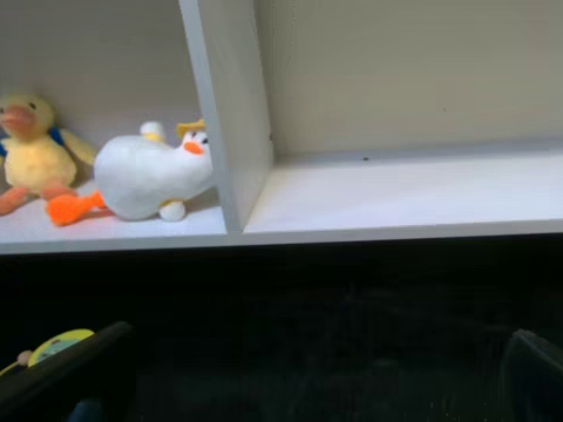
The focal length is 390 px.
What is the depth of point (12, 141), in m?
0.40
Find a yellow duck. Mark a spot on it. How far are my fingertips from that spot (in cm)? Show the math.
Where the fingertips would meet: at (322, 332), depth ~ 9.9 cm
Yellow duck: at (40, 165), depth ~ 40.6 cm
Forward = object depth - fingertip depth = 40.6 - 9.9 = 30.7 cm
Right of the fingertips ~ -30.0 cm
Down from the fingertips ~ -8.2 cm
Distance = sqrt(forward**2 + right**2 + down**2) = sqrt(30.7**2 + (-30.0)**2 + (-8.2)**2) = 43.7 cm
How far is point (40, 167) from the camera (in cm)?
40.6
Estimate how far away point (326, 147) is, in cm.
47.1
